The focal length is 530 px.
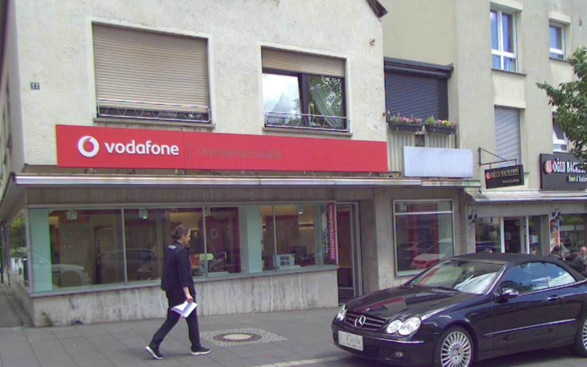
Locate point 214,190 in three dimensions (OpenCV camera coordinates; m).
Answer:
(-1.61, 0.14, 10.90)

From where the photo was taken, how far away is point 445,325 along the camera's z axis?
6115 millimetres

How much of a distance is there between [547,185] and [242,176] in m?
10.7

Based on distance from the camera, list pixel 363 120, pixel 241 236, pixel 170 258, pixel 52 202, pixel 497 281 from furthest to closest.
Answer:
pixel 363 120
pixel 241 236
pixel 52 202
pixel 497 281
pixel 170 258

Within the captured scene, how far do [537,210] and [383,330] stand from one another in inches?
471

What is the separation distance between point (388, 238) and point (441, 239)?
2116 mm

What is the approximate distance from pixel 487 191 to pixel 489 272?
6470mm

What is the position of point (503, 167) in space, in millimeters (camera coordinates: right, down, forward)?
(5440, -387, 13968)

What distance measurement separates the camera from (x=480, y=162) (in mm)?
14781

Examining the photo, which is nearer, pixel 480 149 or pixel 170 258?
pixel 170 258

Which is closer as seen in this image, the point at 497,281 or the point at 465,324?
the point at 465,324

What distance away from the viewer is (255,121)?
1129 centimetres

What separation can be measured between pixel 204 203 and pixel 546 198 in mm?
10848

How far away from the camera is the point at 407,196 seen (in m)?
13.5

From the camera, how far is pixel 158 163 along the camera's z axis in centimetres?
934

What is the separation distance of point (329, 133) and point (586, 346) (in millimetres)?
6701

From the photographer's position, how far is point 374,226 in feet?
42.4

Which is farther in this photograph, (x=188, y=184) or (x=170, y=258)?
(x=188, y=184)

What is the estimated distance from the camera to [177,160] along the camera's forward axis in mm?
9517

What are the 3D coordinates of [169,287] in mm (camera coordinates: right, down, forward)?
(-1612, 1288, 6763)

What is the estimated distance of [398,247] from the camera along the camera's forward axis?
1548 centimetres

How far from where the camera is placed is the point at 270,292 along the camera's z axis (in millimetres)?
11275

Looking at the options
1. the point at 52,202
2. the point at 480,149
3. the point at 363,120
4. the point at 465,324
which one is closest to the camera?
the point at 465,324
